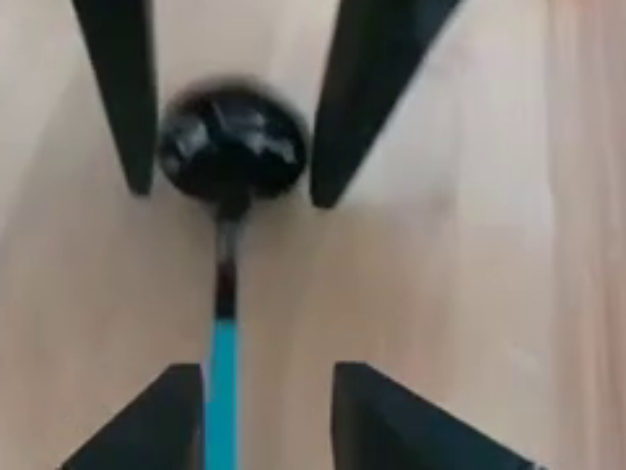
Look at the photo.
Query: how far away is pixel (318, 390) from the camera in this shot
(Unit: centimetres)
Result: 15.1cm
Query: What is the depth value of pixel (323, 53)? (Unit: centimetres)
Result: 20.5cm
Query: Which is the closer of the two, pixel (24, 388) or pixel (401, 232)?
Result: pixel (24, 388)
Query: Depth estimate for pixel (235, 45), please. (Unit: centimetres)
Result: 20.3cm
Query: How far does the camera sit from pixel (518, 149)? (Unit: centimetres)
Result: 19.3cm
Query: What depth does the camera see pixel (525, 29) at? (Unit: centimetres)
Result: 21.8cm
Query: Determine the distance from pixel (24, 388) to pixel (323, 53). (Unit: centimetres)
Result: 10.8cm
